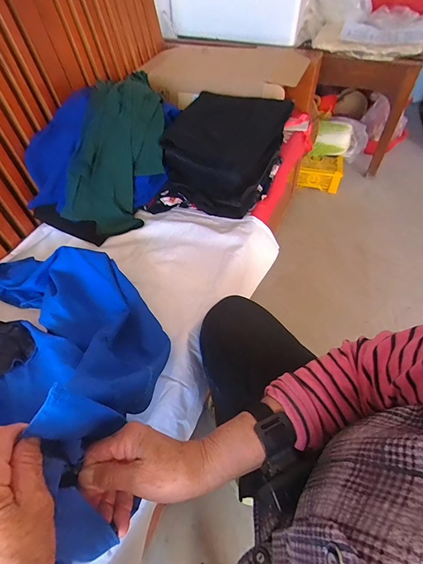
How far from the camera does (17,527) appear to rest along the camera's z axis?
196 millimetres

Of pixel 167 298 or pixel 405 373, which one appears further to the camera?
pixel 167 298

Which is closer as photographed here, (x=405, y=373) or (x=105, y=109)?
(x=405, y=373)

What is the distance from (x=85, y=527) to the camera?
0.896ft

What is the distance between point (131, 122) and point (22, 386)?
55.1cm

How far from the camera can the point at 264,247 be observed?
2.439 feet

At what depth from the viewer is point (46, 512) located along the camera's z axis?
0.216 m

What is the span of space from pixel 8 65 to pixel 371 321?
47.37 inches

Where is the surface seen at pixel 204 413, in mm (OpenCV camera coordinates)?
(-17, 339, 834)

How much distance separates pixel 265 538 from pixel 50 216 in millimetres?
726

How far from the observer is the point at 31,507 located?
0.209m

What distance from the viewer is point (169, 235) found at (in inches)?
29.16

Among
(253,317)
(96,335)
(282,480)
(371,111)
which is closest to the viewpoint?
(282,480)

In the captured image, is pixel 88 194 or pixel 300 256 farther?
pixel 300 256

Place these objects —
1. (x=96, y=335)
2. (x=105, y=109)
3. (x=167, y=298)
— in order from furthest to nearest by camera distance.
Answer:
(x=105, y=109)
(x=167, y=298)
(x=96, y=335)

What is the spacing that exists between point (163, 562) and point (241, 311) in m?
0.579

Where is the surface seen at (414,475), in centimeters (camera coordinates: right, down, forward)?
(12.4, 11.8, 19.7)

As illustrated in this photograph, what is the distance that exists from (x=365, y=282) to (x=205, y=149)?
0.815 m

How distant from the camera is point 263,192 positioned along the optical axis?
818 mm

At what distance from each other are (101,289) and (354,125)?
1394 mm

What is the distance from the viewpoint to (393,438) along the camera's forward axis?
0.223 m

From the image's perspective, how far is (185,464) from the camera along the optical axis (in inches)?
11.48

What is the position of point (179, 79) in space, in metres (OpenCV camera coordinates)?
(-0.113, -0.722, 1.149)
